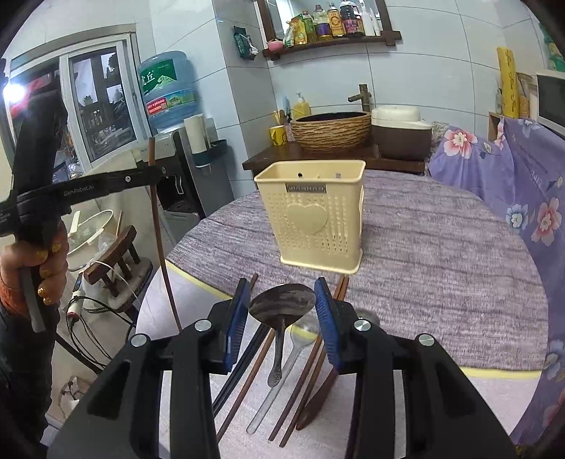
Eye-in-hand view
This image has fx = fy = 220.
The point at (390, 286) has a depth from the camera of 28 centimeters.
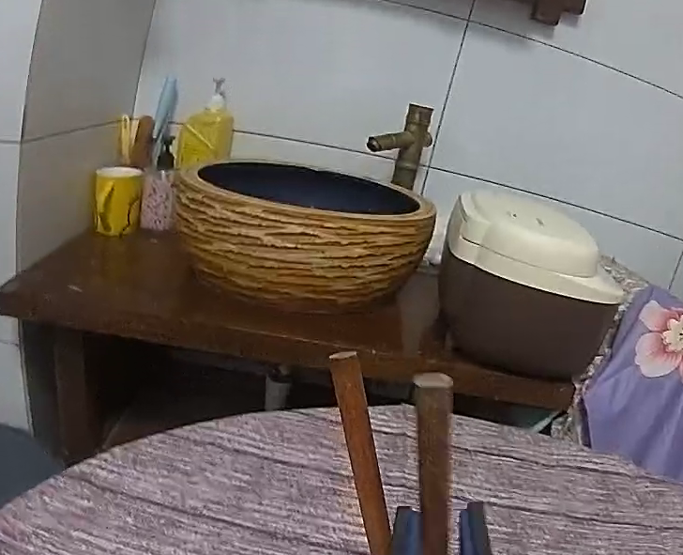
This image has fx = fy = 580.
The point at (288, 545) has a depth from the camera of 36 centimeters.
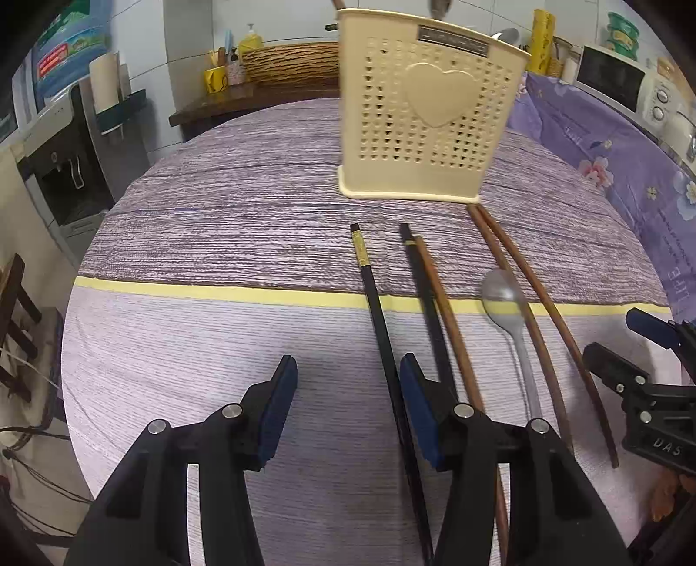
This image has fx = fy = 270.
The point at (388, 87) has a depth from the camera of 14 centimeters.
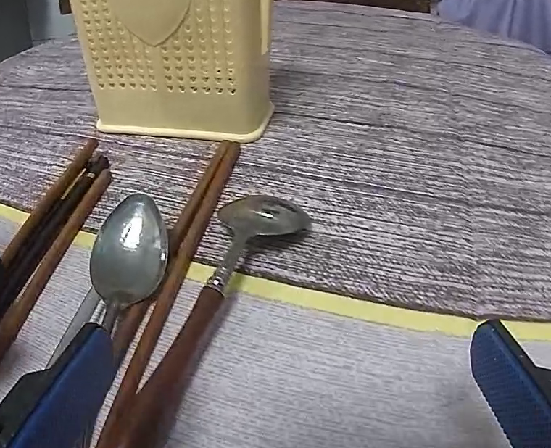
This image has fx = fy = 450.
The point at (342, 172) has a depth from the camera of 27 centimeters.
